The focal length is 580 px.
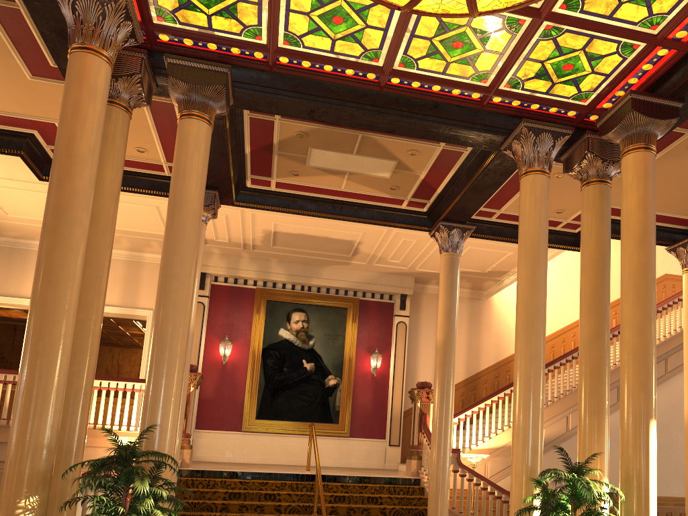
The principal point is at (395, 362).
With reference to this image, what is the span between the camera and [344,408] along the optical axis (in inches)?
558

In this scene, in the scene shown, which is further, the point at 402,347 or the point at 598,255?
the point at 402,347

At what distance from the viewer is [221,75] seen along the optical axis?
20.0 feet

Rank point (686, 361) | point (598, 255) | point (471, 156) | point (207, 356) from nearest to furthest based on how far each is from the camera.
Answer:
point (598, 255)
point (471, 156)
point (686, 361)
point (207, 356)

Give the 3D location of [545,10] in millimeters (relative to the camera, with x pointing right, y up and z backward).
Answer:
(1410, 3283, -5454)

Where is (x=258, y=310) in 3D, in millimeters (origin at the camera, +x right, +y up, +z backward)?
(-3173, 1246, -13997)

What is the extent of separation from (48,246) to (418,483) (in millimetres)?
7291

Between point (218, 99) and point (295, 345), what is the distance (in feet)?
27.1

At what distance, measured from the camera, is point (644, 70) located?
6293 millimetres

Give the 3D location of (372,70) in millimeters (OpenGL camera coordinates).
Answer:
(-238, 3228, -6461)

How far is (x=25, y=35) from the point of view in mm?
6259

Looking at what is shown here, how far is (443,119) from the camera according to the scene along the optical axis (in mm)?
7022

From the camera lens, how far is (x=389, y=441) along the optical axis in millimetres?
14245

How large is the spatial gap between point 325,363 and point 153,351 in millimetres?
8521

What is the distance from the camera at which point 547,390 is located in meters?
14.1

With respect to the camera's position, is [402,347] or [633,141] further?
[402,347]

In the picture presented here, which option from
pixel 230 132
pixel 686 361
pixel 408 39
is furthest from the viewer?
pixel 686 361

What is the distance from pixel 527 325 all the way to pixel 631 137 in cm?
230

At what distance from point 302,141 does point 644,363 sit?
543 cm

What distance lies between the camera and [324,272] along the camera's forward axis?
1414 cm

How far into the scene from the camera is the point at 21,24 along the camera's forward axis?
20.0 ft

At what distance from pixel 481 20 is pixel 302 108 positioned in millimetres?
2255

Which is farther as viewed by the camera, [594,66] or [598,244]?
[598,244]
